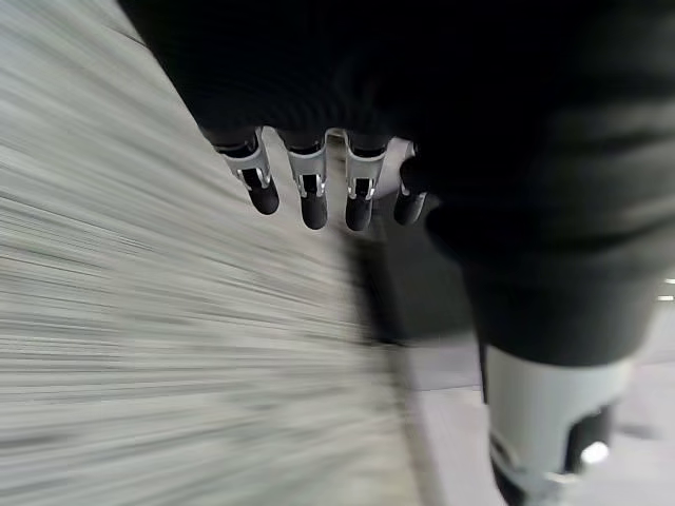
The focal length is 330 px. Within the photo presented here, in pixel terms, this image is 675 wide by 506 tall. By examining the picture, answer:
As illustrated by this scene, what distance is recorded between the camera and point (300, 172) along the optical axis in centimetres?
15.8

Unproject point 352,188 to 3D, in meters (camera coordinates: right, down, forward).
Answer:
(0.005, -0.043, 0.166)

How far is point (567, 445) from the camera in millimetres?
63

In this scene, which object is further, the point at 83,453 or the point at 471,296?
the point at 83,453

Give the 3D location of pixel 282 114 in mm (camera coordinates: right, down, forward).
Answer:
(-13, -35, 72)

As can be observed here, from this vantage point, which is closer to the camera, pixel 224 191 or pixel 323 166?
pixel 323 166

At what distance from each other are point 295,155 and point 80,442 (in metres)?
0.671

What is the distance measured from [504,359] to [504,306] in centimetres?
1.4

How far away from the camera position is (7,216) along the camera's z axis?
0.524 meters

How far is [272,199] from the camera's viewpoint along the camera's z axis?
0.185m

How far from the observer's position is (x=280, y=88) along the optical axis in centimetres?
6.1

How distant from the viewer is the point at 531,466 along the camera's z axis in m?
0.075

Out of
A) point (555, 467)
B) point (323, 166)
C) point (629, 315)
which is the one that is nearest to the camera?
point (629, 315)

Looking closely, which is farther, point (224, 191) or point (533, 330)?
point (224, 191)

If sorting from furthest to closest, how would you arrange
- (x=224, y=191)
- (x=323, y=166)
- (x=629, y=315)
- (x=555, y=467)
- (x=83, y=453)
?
1. (x=224, y=191)
2. (x=83, y=453)
3. (x=323, y=166)
4. (x=555, y=467)
5. (x=629, y=315)

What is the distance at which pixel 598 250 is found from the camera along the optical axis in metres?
0.048

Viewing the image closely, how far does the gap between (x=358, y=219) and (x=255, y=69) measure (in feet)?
0.461

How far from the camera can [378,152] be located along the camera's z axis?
0.123m

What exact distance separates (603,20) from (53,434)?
2.440 feet

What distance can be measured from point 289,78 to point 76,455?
725mm

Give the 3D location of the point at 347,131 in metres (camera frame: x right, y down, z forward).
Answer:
(0.001, -0.032, 0.073)

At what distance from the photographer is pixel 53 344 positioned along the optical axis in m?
0.543
